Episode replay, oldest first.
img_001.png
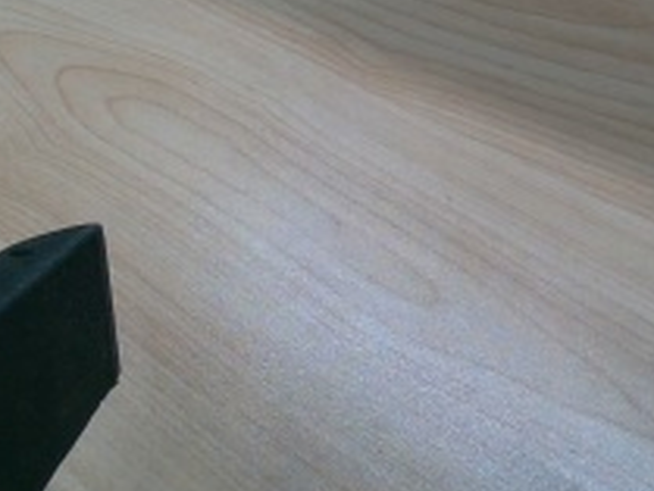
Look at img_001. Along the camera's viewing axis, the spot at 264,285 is 5.9 in out.
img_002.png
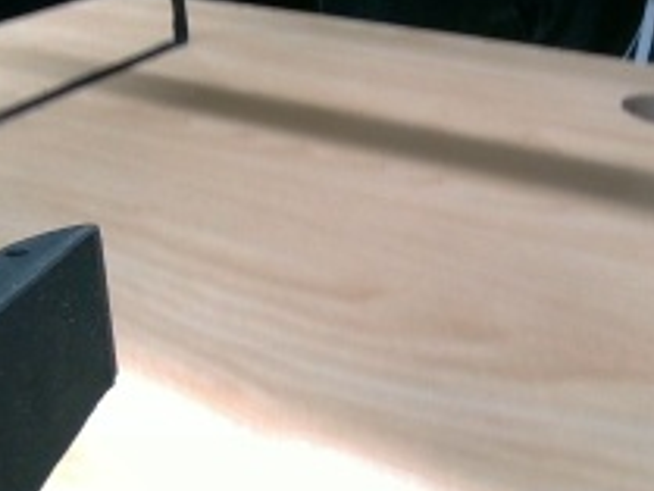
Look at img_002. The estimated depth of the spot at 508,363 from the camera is 10.9 in.
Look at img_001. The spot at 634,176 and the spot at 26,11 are 7.2 in apart.
